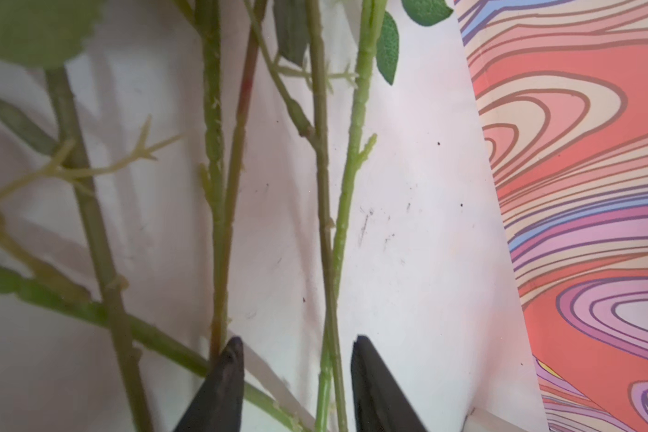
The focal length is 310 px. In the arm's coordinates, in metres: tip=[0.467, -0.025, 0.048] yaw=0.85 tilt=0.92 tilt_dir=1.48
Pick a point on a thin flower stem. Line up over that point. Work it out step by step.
Thin flower stem: at (61, 107)
Where the gripper would land: (241, 326)
Offset right in the picture ≈ -0.054 m
Offset up in the picture ≈ 0.067 m
Picture right, in the arm's axes = (cos(yaw), sin(yaw)) = (cos(0.85), sin(0.85)) = (0.660, 0.751)
Picture up, in the arm's axes = (-sin(yaw), cos(yaw)) = (-0.751, 0.660)
Move = offset right · picture right + offset up · picture up = -0.054 · (0.660, 0.751) + 0.067 · (-0.751, 0.660) = (-0.086, 0.004) m
Target = tip + move = (0.467, -0.025) + (-0.086, 0.004) = (0.381, -0.021) m
Distance to move = √((-0.086)² + 0.004²) = 0.086 m
Lined up already (within 0.02 m)? 0.086 ≥ 0.02, so no
